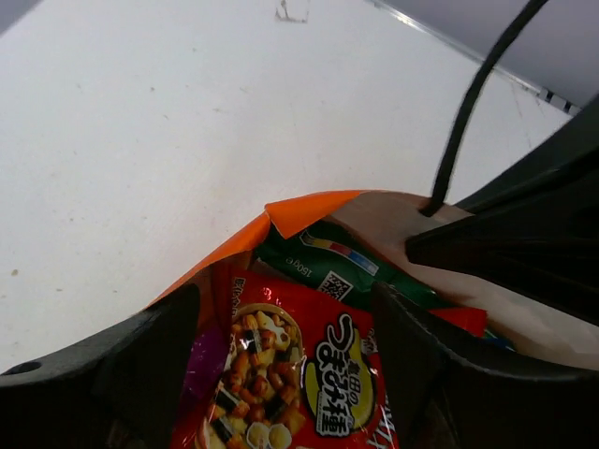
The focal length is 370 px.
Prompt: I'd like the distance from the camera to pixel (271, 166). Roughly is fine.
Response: approx. 43 cm

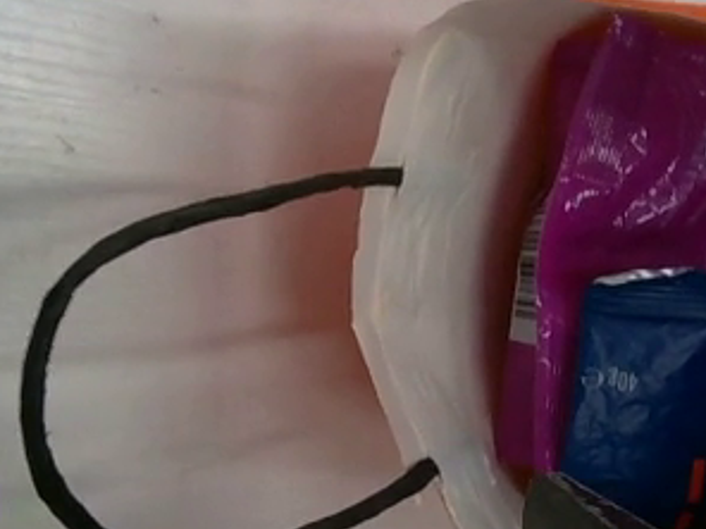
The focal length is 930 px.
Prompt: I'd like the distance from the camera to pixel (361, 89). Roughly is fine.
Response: approx. 29 cm

